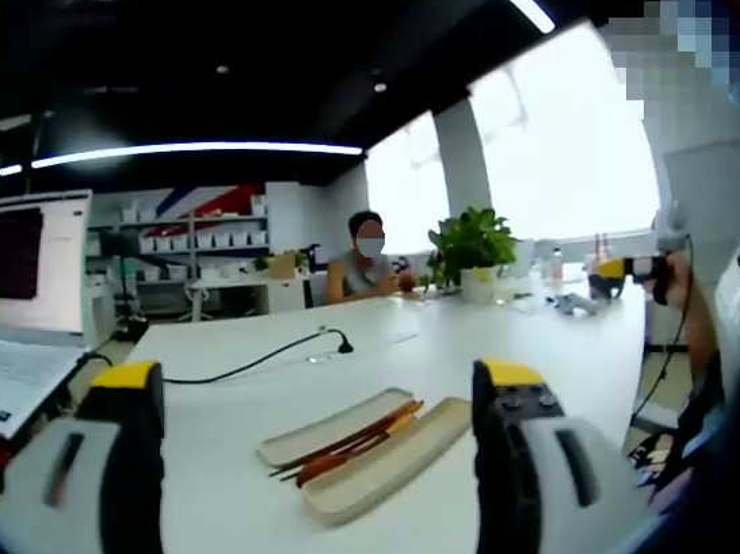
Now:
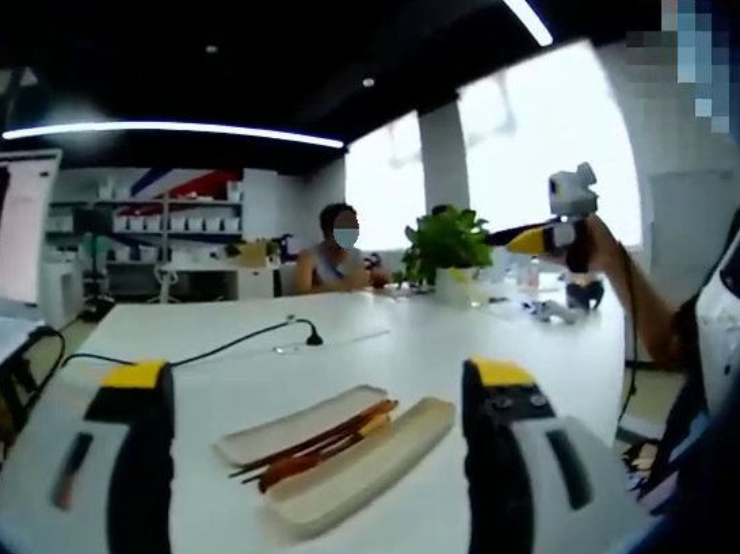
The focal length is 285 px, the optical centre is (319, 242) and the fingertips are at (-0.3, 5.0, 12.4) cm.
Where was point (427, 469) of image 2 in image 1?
[447, 462]
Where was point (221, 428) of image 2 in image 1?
[262, 434]
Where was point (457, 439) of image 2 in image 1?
[470, 437]
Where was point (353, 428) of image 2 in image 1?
[381, 428]
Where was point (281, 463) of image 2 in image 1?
[315, 462]
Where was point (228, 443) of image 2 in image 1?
[267, 447]
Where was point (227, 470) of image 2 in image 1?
[266, 470]
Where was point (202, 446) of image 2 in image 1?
[245, 450]
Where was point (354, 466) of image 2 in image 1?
[378, 462]
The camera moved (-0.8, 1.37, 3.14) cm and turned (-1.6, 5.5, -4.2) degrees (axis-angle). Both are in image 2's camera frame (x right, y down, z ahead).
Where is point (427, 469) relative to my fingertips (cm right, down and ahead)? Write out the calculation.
Same point in image 1: (447, 462)
Lens distortion: too large to triangulate
Depth by eye ≈ 19.3 cm
Right of the camera ≈ 10.4 cm
Down from the camera ≈ 21.8 cm
Offset = (right, down, depth) - fingertips = (10.4, 21.8, 19.3) - (-0.3, 5.0, 12.4) = (10.7, 16.8, 6.9) cm
If I closed now, would that point be between the fingertips? no
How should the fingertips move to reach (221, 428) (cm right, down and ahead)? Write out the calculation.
Same point in image 1: (262, 434)
Lens distortion: too large to triangulate
Depth by eye ≈ 27.2 cm
Right of the camera ≈ -11.7 cm
Down from the camera ≈ 22.3 cm
Offset = (right, down, depth) - fingertips = (-11.7, 22.3, 27.2) - (-0.3, 5.0, 12.4) = (-11.4, 17.3, 14.8) cm
If I closed now, would that point be between the fingertips? no
